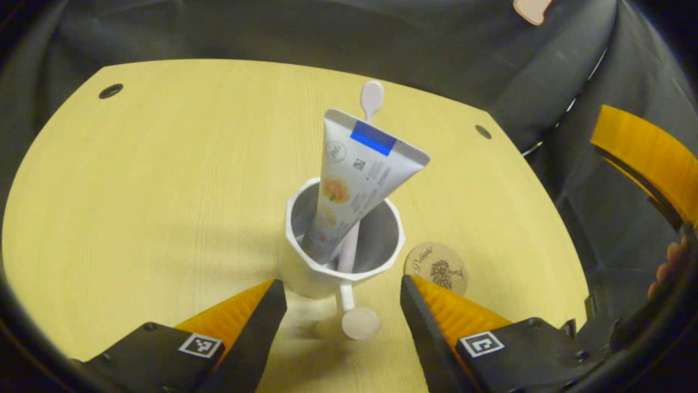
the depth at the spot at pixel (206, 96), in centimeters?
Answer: 36.7 cm
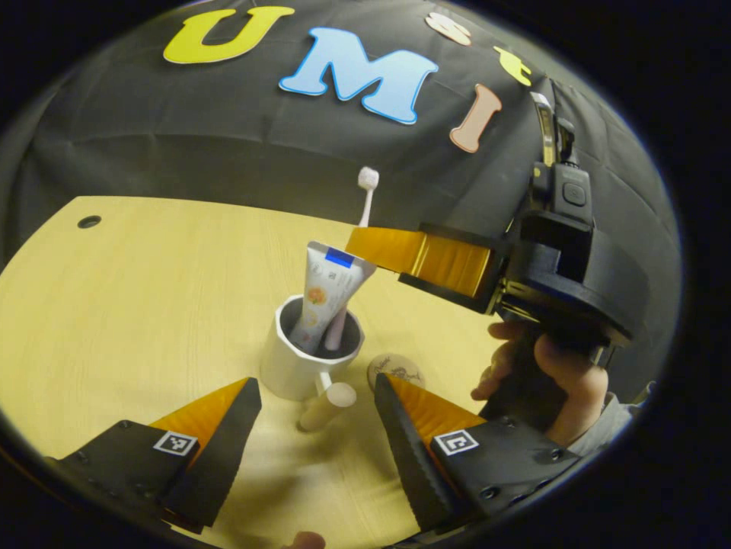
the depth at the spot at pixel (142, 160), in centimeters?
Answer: 37.4 cm
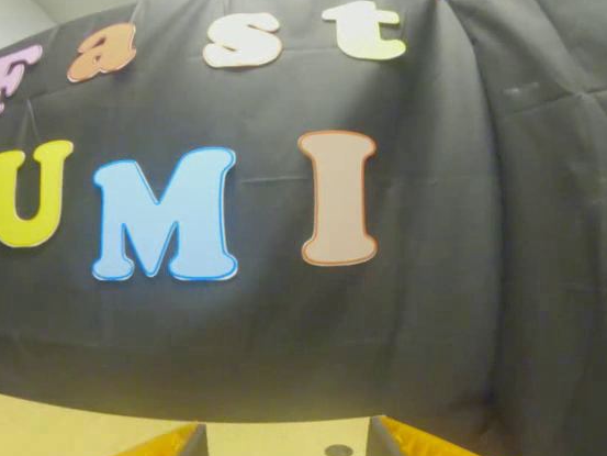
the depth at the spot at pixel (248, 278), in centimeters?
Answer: 69.4 cm
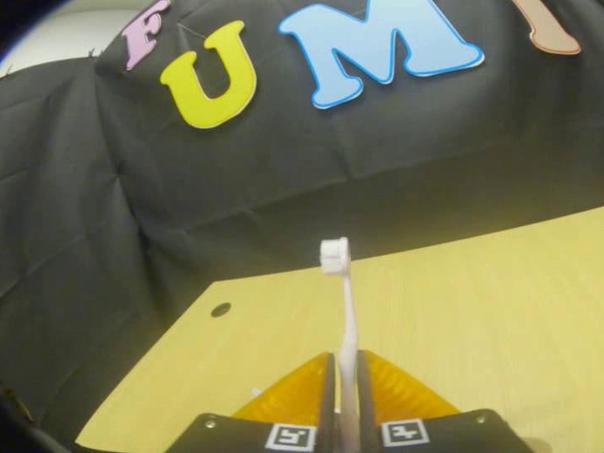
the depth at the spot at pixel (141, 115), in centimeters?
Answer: 70.6 cm
